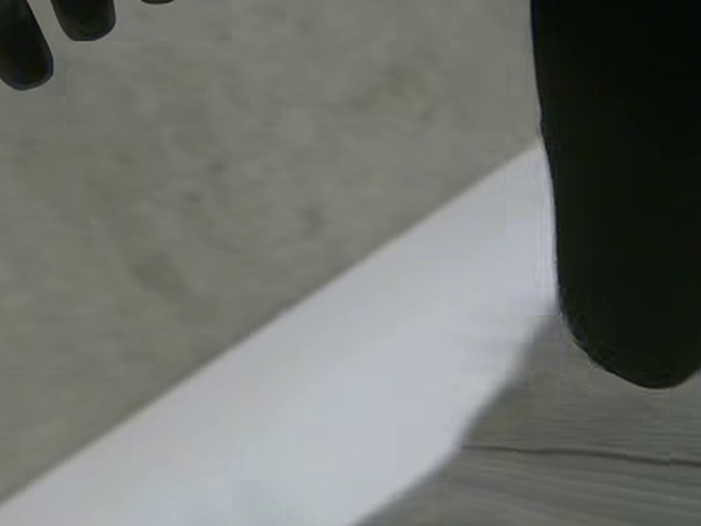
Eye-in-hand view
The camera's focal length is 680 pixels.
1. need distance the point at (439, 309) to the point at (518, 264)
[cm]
approx 8.1 cm
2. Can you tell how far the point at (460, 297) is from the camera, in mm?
It's 581 mm away.
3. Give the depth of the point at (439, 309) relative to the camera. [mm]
Estimated at 575 mm.
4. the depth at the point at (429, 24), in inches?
32.4 in from the camera.
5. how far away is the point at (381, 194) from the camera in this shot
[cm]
78.2 cm, roughly.
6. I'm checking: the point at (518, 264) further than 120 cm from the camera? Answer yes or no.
no
